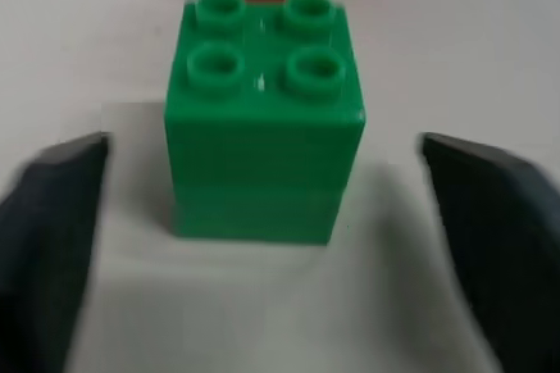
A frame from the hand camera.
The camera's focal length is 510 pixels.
Can you estimate how wide the green block at (265, 117) actually is?
[1] 31 mm
[2] 62 mm
[3] 15 mm
[1]

The green block at (265, 117) is how far from the camera?
[1] 130 mm
[2] 78 mm
[3] 217 mm
[4] 360 mm
[2]

